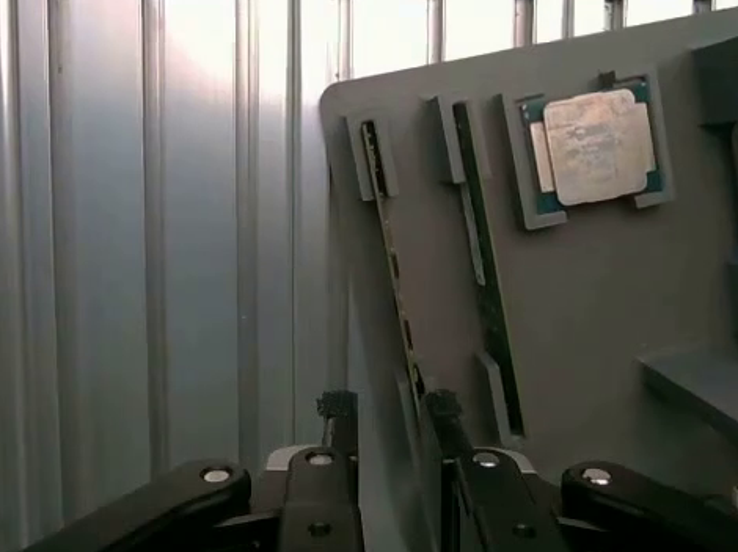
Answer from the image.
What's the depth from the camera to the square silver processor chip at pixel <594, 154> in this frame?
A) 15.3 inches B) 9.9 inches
B
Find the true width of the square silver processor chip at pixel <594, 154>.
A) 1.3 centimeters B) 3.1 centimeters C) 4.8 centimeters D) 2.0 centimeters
C
